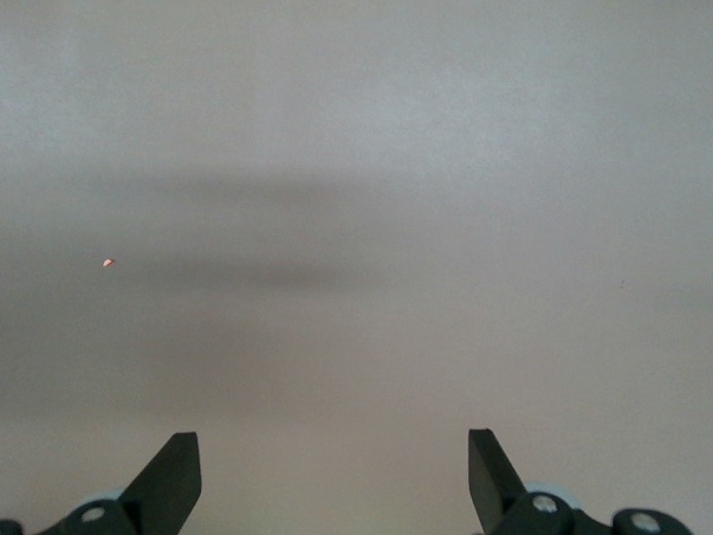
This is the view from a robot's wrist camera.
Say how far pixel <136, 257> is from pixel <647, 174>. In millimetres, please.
Looks like 628 mm.
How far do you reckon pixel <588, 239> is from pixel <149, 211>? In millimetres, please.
Roughly 537 mm in a straight line.
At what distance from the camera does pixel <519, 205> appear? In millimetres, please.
It's 545 mm away.
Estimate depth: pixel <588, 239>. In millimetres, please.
Estimated at 551 mm.
